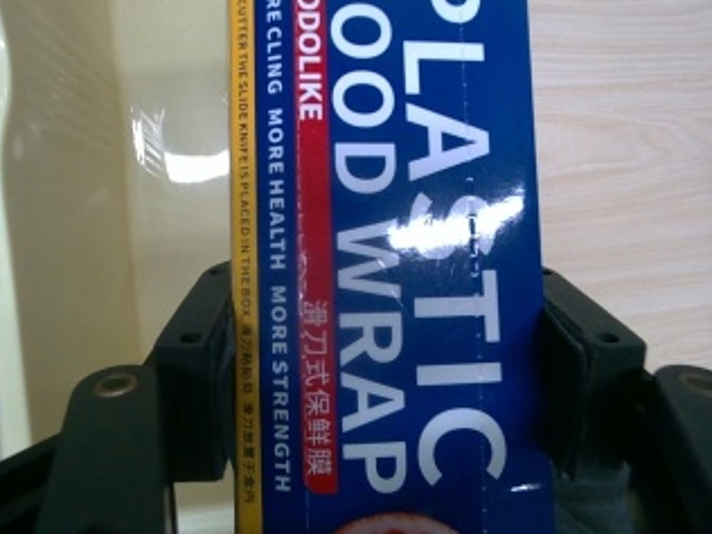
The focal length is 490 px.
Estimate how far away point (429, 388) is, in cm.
8.1
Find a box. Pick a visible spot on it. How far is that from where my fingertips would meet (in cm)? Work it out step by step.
Where the fingertips would meet: at (371, 291), depth ≈ 11.2 cm
Box: at (384, 212), depth ≈ 8.3 cm
Ahead = object depth - fingertip depth = 8.3 - 11.2 = -2.9 cm
Right of the fingertips ≈ -0.1 cm
Down from the fingertips ≈ -1.5 cm
Total distance = sqrt(ahead^2 + right^2 + down^2) = sqrt((-2.9)^2 + (-0.1)^2 + (-1.5)^2) = 3.3 cm
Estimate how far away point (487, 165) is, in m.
0.085
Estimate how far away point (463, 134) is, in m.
0.085
